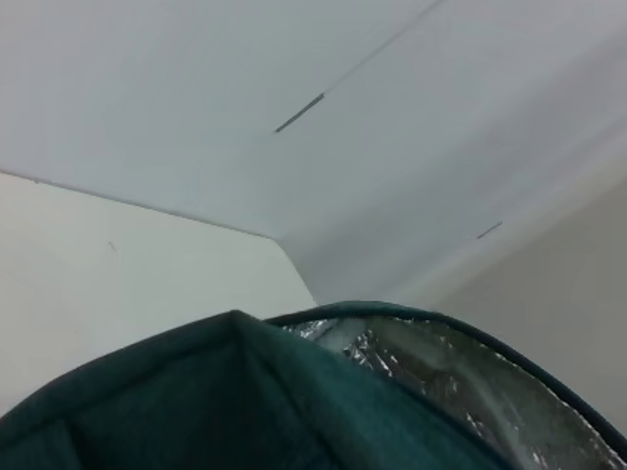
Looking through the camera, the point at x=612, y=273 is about 155.6 cm away.
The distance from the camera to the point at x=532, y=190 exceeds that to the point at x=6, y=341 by 82.5 cm.
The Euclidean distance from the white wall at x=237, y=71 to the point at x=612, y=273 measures 115.8 cm.
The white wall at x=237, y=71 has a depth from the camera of 54.7 cm.
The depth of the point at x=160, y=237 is 64.3 cm.
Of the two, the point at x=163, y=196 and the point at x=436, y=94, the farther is the point at x=436, y=94.
